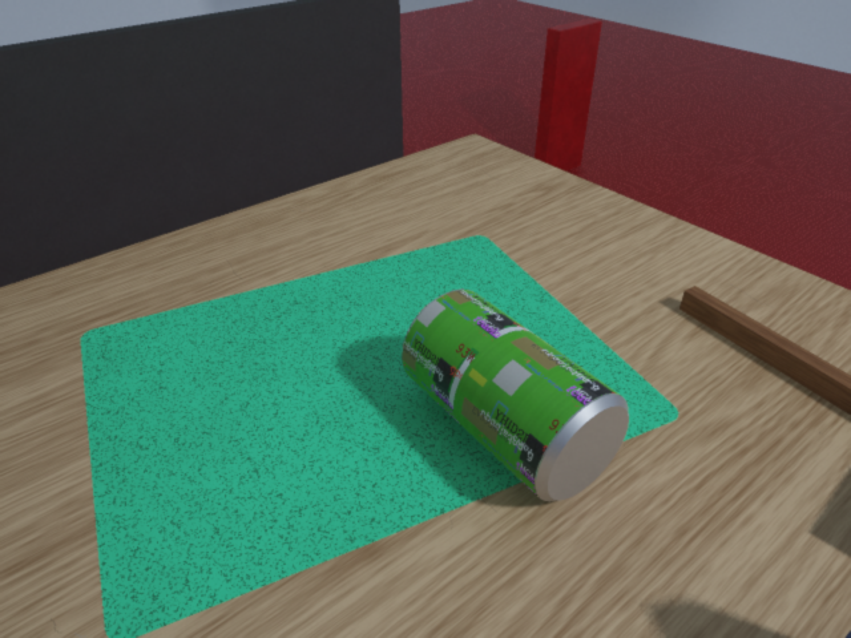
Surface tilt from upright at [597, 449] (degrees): 0
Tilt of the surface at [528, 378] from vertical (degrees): 70
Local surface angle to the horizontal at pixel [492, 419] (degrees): 70
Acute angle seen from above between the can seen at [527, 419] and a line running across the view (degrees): 54
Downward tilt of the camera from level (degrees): 37
